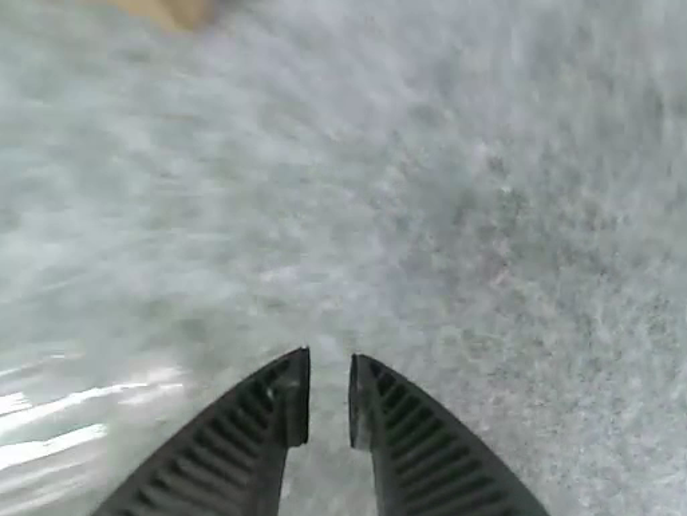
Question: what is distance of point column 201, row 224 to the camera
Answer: About 7.1 inches from the camera.

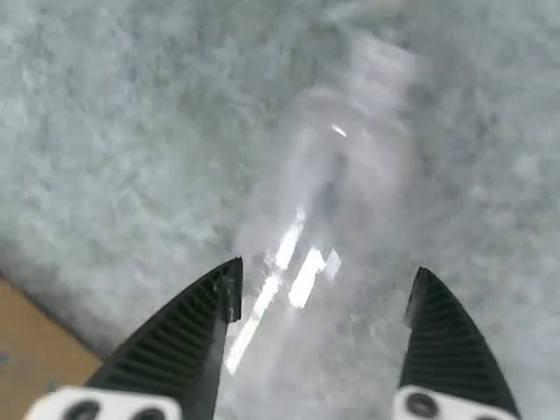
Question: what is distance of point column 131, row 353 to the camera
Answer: About 3.5 inches from the camera.

